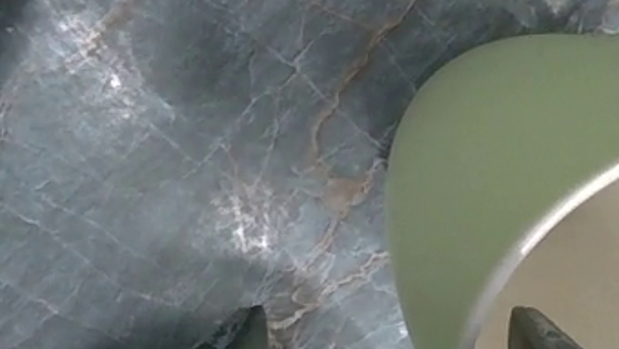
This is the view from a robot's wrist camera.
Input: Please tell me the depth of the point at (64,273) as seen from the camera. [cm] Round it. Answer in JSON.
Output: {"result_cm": 21}
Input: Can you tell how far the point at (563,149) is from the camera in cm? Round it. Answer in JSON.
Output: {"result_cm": 11}
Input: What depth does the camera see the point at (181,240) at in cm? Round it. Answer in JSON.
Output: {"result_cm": 21}
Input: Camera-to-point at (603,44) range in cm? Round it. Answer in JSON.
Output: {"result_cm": 14}
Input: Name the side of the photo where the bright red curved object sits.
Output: It's green, not red, and on the right.
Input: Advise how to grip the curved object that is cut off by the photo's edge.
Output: Close the jaws gently on its rim, one inside and one outside, and lift it slowly while keeping it level.
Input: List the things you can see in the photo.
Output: A smooth, rounded item with a pale inside sits on a veined stone-look surface, with dark gripper tips at the bottom edge.
